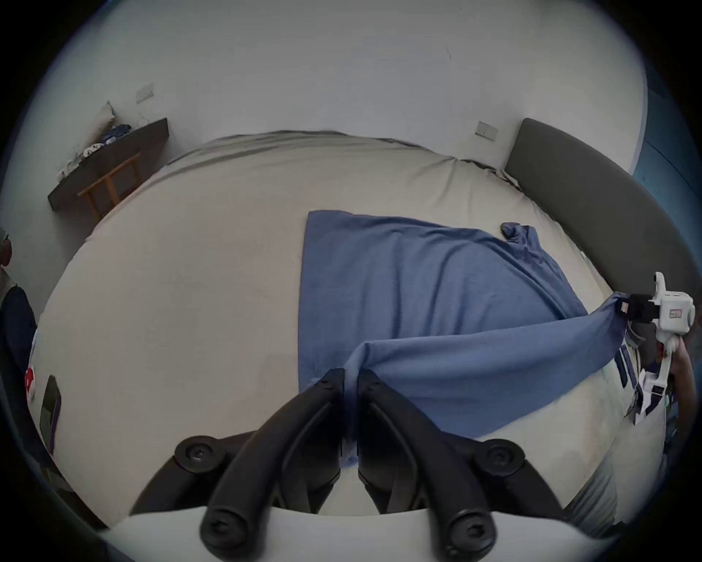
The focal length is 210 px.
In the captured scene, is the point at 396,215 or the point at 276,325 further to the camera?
the point at 396,215

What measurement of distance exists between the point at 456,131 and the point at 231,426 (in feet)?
4.955

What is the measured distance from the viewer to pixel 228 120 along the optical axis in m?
0.796

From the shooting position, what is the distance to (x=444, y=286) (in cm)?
29.0

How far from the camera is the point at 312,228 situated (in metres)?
0.341

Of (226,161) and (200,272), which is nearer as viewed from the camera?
(200,272)

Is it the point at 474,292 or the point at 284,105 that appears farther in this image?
the point at 284,105

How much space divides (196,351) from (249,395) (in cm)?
8.4

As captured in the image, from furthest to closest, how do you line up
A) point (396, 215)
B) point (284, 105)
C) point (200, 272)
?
point (284, 105)
point (396, 215)
point (200, 272)

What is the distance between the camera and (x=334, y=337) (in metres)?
0.221

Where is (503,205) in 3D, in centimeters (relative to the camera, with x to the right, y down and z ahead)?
(57.2, -28.9, 61.1)

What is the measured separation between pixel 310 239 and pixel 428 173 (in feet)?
1.921

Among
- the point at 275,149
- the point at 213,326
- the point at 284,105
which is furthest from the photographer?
the point at 284,105

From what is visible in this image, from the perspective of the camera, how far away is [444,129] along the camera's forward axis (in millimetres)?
934

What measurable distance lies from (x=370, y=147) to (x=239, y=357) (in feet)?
3.058

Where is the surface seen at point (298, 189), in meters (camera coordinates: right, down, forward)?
(-0.121, -0.212, 0.436)

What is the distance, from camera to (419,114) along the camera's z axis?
2.873 feet

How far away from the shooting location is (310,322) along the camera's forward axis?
0.752 feet

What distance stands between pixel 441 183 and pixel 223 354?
0.728 m

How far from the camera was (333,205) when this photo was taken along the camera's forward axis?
40.1cm

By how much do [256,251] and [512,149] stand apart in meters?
1.667

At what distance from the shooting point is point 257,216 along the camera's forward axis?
13.88 inches

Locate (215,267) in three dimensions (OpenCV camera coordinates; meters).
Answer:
(-0.198, -0.021, 0.263)
